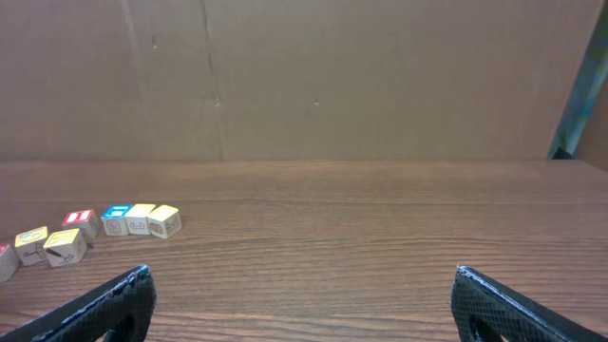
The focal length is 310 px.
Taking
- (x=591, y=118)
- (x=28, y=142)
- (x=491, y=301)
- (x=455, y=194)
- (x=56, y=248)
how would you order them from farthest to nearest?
(x=28, y=142) > (x=591, y=118) > (x=455, y=194) > (x=56, y=248) > (x=491, y=301)

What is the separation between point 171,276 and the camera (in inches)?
13.61

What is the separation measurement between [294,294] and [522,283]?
24.4cm

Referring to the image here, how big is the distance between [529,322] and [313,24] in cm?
53.5

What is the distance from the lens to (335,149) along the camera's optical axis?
24.40 inches

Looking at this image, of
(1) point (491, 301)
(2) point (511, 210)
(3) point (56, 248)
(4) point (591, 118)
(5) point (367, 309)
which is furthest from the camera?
(4) point (591, 118)

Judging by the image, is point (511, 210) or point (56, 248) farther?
point (511, 210)

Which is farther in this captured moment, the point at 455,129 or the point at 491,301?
the point at 455,129

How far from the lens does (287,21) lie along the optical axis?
1.703 ft

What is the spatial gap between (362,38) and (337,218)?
31.0 centimetres

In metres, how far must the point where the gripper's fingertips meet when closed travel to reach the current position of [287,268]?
0.27

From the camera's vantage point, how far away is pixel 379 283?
1.086 feet

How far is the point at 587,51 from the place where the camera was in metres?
0.52

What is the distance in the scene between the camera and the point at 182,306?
30.9 centimetres

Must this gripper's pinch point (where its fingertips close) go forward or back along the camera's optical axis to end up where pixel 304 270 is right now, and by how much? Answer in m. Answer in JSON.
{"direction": "forward", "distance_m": 0.256}

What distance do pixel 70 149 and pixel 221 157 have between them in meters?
0.32

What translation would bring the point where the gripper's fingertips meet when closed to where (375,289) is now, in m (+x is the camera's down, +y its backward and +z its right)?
(0.091, -0.230, 0.079)

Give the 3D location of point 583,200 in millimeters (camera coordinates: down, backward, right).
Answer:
(49, -475, 440)

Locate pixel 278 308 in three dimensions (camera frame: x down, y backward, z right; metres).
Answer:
(0.137, -0.304, -0.022)

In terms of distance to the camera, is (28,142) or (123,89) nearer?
(123,89)

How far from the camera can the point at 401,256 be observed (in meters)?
0.37

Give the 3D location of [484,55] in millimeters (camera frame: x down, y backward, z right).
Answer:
(-199, -532, 318)

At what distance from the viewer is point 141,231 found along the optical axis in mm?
413

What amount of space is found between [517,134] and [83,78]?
83.9 cm

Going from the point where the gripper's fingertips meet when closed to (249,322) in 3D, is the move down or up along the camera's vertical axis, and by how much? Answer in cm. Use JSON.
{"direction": "down", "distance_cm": 11.0}

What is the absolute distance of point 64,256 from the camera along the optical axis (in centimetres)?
36.0

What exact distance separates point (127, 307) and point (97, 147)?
677 millimetres
